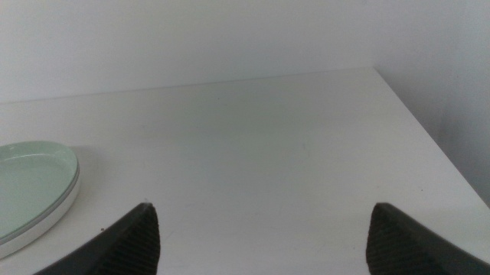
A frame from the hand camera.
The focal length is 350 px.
What's the horizontal offset of the mint green bowl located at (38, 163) from the tool tip in this view?
Left 0.267m.

Checking: how far is the mint green bowl from my camera right now?
About 0.440m.

